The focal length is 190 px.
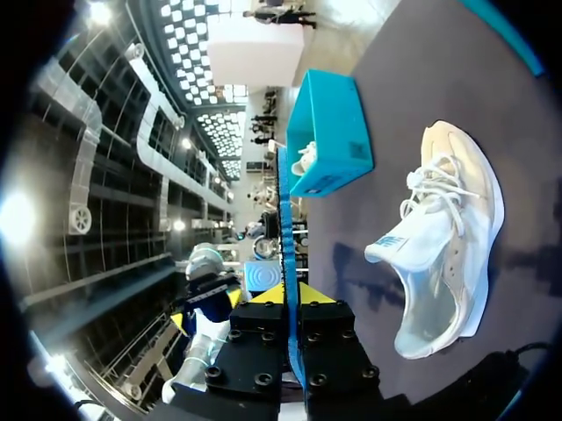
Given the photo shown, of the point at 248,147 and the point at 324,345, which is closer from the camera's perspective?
the point at 324,345

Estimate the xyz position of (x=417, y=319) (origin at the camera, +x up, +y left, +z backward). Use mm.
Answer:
(-124, -148, -157)

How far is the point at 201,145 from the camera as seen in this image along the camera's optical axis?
7.098 meters

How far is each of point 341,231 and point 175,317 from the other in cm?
50.2

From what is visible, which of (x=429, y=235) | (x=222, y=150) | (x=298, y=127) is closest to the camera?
(x=429, y=235)

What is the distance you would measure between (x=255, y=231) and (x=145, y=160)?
4402 millimetres

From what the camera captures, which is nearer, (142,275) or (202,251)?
(202,251)

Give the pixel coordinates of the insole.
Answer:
(283, 238)

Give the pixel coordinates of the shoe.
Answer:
[443, 238]

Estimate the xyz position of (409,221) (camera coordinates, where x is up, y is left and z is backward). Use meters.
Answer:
(-0.005, -0.104, -0.141)

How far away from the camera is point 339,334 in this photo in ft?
0.225

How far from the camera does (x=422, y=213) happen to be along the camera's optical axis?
13.7 centimetres

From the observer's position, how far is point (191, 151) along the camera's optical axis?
670.2 centimetres

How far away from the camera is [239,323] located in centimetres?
7.2

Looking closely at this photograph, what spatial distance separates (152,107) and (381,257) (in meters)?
6.906

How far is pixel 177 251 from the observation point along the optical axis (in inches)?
248.68

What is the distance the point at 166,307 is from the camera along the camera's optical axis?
16.267 feet

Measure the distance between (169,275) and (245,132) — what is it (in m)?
6.462

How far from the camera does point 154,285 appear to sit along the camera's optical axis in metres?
4.525
